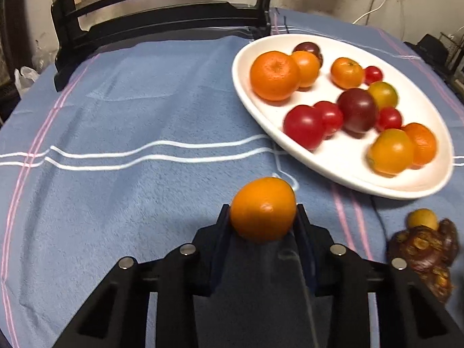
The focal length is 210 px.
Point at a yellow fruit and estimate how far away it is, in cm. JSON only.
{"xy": [264, 207], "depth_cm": 9.9}
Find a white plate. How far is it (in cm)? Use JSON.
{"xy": [339, 158], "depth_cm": 16.0}
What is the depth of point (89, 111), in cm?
16.5
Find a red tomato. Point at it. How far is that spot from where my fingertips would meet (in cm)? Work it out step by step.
Where the fingertips would meet: at (261, 213), depth ≈ 13.1 cm
Red tomato: at (303, 126), depth ≈ 13.9 cm
Forward = object depth − fingertip depth = 13.9 − 13.1 = 0.8 cm
Right of the fingertips ≈ 2.8 cm
Down from the fingertips ≈ -5.7 cm
Total distance = √(forward² + right² + down²) = √(0.8² + 2.8² + (-5.7)²) = 6.4 cm
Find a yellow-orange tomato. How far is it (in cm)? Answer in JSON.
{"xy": [346, 73], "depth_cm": 20.8}
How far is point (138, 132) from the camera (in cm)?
15.8
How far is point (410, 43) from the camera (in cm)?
85.1
